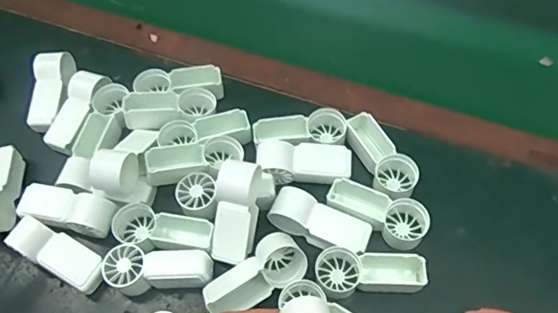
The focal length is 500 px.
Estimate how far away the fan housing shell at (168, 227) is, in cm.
46.9
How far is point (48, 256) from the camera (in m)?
0.442
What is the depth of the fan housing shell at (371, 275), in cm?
44.2
